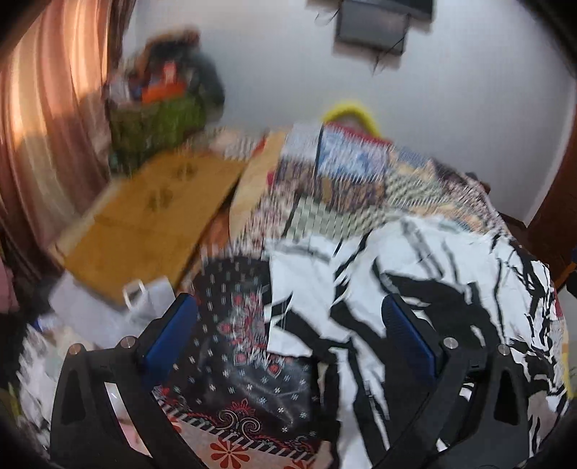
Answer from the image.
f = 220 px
What depth would a depth sensor at the camera report for the point at (241, 251)?
[A] 33 cm
[B] 16 cm
Answer: [A]
What depth would a depth sensor at the camera report for the point at (298, 178)?
[A] 15 cm
[B] 50 cm
[C] 27 cm
Answer: [B]
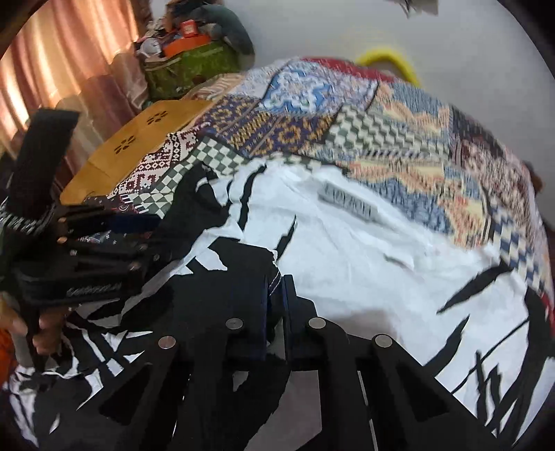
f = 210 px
What depth would a depth sensor at the camera report for the point at (300, 383)?
[A] 5 cm
[B] 2 cm
[C] 9 cm
Answer: [C]
What depth would a depth sensor at the camera report for the point at (425, 203)?
[A] 17 cm
[B] 34 cm
[C] 8 cm
Answer: [A]
